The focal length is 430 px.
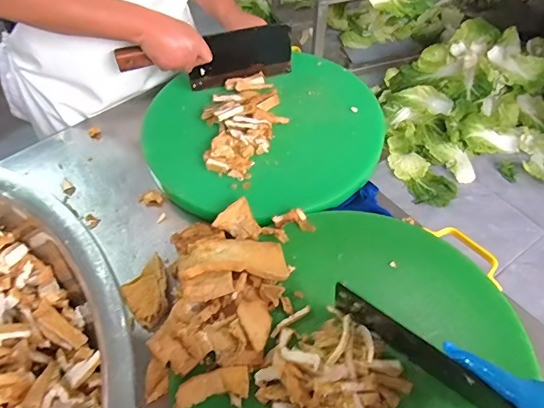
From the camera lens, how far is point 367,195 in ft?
2.149

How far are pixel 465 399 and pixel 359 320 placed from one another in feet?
0.447

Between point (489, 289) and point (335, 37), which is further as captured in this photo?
point (335, 37)

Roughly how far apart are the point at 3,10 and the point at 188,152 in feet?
1.011

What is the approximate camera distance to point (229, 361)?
49.2 cm

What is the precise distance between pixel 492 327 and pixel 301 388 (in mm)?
247

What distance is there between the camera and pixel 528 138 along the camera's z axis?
1.846 meters

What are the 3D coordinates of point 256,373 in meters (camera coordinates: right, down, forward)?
(-0.017, 0.194, 0.490)

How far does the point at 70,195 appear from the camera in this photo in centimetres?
70.5

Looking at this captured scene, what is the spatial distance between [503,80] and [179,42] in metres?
1.637

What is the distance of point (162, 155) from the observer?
0.679m

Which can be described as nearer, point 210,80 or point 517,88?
point 210,80

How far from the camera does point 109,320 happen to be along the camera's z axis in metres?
0.378

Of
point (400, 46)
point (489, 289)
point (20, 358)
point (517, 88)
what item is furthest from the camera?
point (400, 46)

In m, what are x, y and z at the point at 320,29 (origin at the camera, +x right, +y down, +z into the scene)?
(0.192, -0.693, 1.702)

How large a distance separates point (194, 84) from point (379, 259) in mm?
457

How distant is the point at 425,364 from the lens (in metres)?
0.487

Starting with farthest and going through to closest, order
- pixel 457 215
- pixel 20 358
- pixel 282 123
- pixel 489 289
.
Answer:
pixel 457 215
pixel 282 123
pixel 489 289
pixel 20 358

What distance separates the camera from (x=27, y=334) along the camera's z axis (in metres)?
0.472

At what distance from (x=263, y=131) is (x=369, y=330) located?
359mm

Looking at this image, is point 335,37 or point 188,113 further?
point 335,37

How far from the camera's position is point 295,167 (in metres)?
0.685

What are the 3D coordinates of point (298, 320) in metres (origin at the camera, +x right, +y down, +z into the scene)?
(0.033, 0.143, 0.529)
